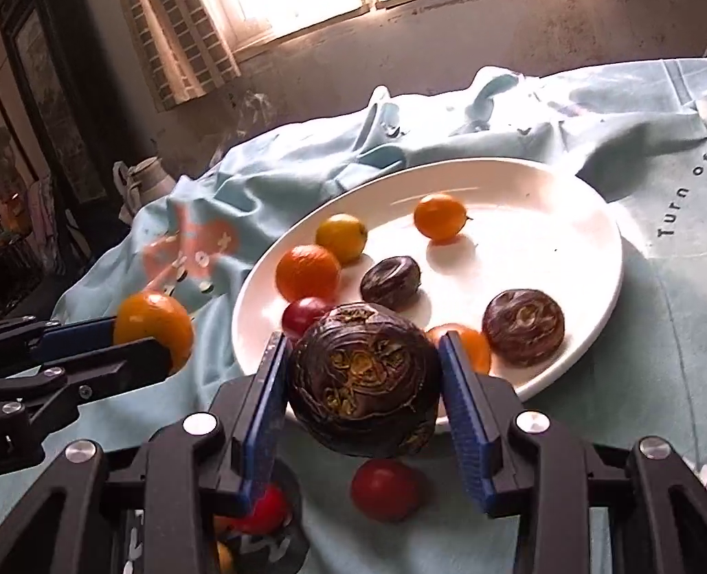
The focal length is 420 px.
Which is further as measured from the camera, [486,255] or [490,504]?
[486,255]

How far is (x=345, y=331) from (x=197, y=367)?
19.2cm

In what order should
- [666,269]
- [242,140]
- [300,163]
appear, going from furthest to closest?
[242,140] > [300,163] > [666,269]

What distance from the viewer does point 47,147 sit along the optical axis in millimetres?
1491

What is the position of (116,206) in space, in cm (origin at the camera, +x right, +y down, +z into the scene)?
(-94.9, -29.6, 147.5)

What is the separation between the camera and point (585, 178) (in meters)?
0.278

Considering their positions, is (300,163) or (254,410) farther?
(300,163)

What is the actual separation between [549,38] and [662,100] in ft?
2.001

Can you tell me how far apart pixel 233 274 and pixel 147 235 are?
0.219 metres

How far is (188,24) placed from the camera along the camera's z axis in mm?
989

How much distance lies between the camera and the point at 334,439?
0.108m

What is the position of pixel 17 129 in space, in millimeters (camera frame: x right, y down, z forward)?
(-1705, -718, 1509)

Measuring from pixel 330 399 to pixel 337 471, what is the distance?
0.376ft

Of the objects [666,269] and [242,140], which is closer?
[666,269]

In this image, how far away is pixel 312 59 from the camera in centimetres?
105.7

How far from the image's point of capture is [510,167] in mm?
310

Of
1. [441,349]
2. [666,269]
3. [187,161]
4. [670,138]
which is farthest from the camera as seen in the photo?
[187,161]

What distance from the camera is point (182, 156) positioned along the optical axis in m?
1.476

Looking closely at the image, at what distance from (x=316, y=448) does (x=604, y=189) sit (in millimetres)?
269

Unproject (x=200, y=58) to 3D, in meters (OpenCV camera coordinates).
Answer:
(-0.459, -0.657, 1.053)

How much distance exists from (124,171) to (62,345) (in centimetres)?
123.2

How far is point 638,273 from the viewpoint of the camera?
0.204 m

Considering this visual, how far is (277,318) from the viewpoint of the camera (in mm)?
298
